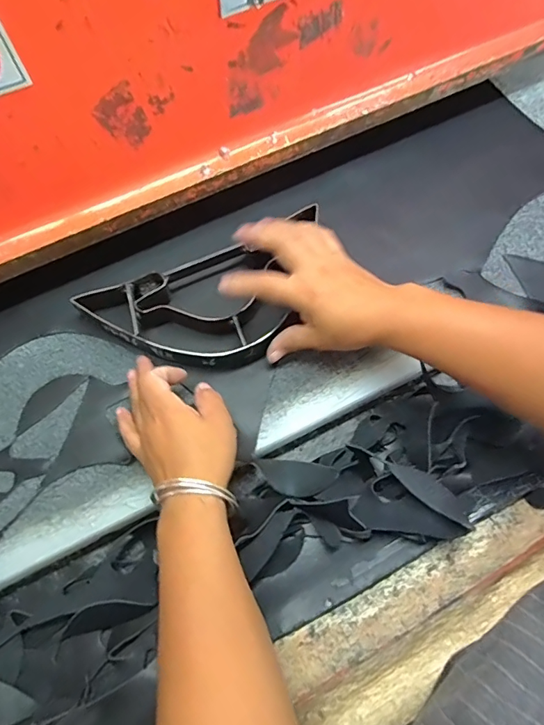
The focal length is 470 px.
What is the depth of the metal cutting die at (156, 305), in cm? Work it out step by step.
Opposite edges: (87, 316), (273, 257)
Physical span ≈ 19.4 cm
Span in the image = √((273 − 87)² + (316 − 257)²) = 195 px
Distance = focal length × physical span / span in the image = 470 × 19.4 / 195 = 46.8 cm
